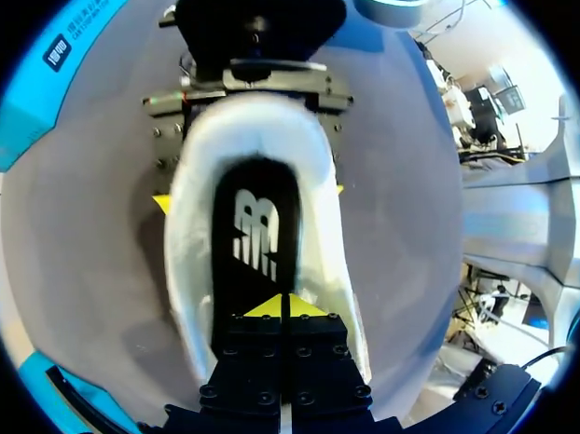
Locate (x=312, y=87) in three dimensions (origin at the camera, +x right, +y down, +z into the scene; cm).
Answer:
(1.3, -7.3, 9.3)

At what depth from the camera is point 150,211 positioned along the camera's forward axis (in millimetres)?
141

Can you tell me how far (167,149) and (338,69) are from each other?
212 millimetres

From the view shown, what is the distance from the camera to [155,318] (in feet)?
0.458

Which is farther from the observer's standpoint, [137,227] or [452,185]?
[452,185]

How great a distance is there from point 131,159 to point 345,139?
0.212m

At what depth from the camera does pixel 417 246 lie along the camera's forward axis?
0.212 meters

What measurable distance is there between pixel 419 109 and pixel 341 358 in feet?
1.054

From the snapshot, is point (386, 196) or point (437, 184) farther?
point (437, 184)

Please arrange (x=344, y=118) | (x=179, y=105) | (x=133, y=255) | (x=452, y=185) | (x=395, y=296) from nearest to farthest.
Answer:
(x=179, y=105)
(x=133, y=255)
(x=344, y=118)
(x=395, y=296)
(x=452, y=185)

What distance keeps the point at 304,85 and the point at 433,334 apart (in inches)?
16.26

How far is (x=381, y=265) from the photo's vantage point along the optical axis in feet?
0.647

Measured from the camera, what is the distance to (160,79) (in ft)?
0.446

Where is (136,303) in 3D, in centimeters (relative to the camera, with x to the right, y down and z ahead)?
(-14.9, 8.4, 13.5)

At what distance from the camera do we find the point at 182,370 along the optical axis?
0.144 m

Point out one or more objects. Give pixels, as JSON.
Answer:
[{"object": "black insole", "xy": [255, 229]}, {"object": "shoe", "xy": [191, 251]}]

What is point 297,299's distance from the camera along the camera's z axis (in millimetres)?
109

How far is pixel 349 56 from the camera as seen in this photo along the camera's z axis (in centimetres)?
18.9
